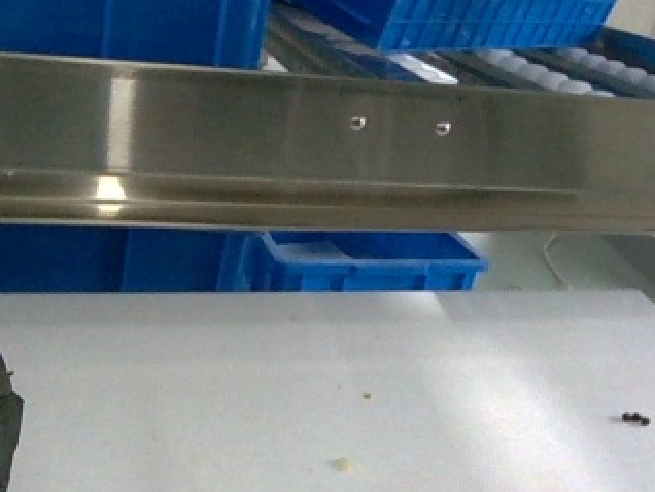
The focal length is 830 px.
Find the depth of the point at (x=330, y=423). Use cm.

49.2 cm.

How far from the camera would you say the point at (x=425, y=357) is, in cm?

56.6 cm.

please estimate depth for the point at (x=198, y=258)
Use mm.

845 mm.

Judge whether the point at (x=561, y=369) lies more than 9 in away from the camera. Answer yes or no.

Yes.

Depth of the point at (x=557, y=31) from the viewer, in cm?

93.4 cm.

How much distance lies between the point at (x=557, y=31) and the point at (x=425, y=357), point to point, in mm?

524 mm.

